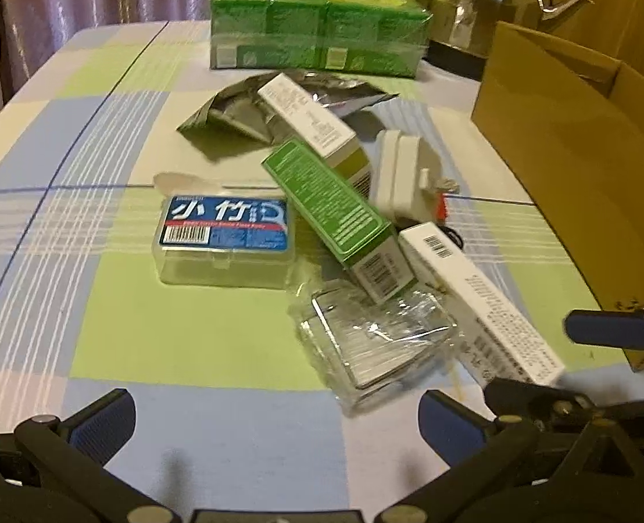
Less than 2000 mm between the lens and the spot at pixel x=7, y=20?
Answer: yes
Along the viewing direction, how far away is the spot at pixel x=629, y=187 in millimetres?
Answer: approx. 258 mm
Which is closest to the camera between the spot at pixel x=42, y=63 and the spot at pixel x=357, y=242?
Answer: the spot at pixel x=357, y=242
